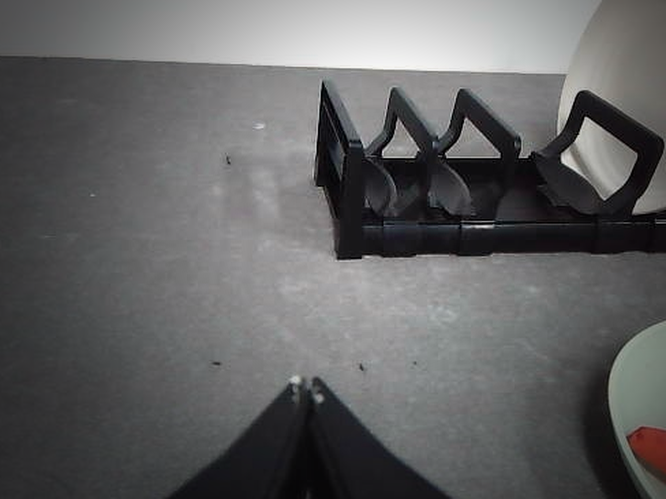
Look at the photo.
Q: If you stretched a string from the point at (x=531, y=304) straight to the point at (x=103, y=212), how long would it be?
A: Roughly 28.8 cm in a straight line.
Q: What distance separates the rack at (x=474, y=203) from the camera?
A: Depth: 43.2 cm.
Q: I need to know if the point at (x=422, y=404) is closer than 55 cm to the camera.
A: Yes.
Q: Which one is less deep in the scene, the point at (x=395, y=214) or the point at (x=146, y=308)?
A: The nearer one is the point at (x=146, y=308).
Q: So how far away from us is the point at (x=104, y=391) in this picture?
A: Maybe 28.5 cm.
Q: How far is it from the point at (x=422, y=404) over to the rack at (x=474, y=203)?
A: Straight line: 17.9 cm.
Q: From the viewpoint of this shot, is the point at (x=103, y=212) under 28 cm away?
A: No.
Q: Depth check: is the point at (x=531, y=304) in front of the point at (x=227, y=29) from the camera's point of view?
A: Yes.
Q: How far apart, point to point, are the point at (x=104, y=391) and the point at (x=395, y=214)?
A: roughly 21.5 cm
